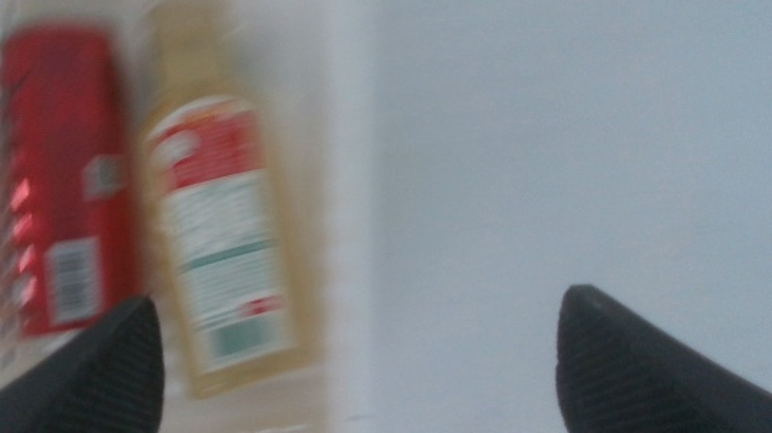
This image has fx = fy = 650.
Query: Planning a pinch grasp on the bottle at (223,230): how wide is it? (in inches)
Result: 2.2
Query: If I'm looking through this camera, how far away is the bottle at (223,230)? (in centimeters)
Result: 27.4
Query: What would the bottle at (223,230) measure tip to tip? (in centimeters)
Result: 17.7
